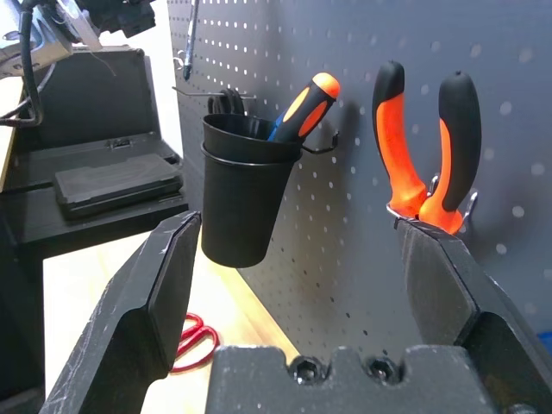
Depth estimate for the point at [286, 86], please. Answer in cm. Say it as you would aloud.

Thirty-three centimetres.

Tell me the distance from the viewpoint to the point at [532, 354]. Answer in cm. Say it as you would aloud.

Seven centimetres.

how far past the point at [444, 18] is the point at [379, 35], depth-wise
Answer in cm. Say it as you would aloud.

Four centimetres.

Give an estimate of the distance between the point at [444, 18] and the point at [532, 354]. Answer in cm. Say it as you would aloud.

Nineteen centimetres.

How far does the point at [98, 146] lie from the point of view of this shot, in cm? Say it as you would aloud.

One hundred thirty-four centimetres.

